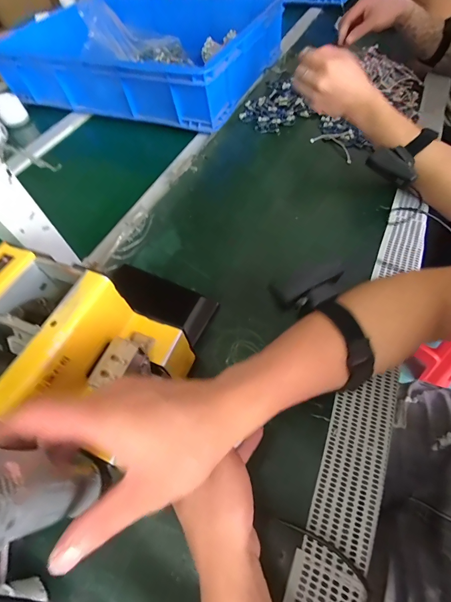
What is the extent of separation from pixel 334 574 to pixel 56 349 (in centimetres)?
28.2

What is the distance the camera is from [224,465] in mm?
243

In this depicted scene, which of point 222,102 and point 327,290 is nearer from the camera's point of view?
point 327,290

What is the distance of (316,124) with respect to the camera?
0.607 m

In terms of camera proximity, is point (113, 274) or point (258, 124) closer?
point (113, 274)

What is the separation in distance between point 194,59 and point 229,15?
0.153 m

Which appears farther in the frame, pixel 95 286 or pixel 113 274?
pixel 113 274

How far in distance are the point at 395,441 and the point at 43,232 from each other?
20.98 inches

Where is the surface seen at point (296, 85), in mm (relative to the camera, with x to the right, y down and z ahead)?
(115, -348, 471)

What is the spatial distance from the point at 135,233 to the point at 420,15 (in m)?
0.740

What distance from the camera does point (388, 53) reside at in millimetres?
695

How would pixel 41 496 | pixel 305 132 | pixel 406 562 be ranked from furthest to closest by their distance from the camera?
pixel 305 132 > pixel 406 562 > pixel 41 496

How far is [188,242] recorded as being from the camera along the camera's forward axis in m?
0.474

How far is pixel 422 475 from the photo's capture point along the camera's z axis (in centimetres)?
42.8

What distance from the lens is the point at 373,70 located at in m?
0.654

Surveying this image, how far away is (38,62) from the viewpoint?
2.164ft

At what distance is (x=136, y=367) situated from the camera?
0.287 m

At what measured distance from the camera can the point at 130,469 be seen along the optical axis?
200 millimetres

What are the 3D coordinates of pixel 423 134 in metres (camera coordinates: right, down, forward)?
(0.291, -0.244, 0.424)

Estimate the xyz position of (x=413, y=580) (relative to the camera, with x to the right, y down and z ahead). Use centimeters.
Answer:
(21.3, 31.1, 37.4)

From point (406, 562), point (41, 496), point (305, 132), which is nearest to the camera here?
point (41, 496)

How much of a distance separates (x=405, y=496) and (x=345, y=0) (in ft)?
4.241

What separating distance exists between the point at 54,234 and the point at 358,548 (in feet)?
1.404
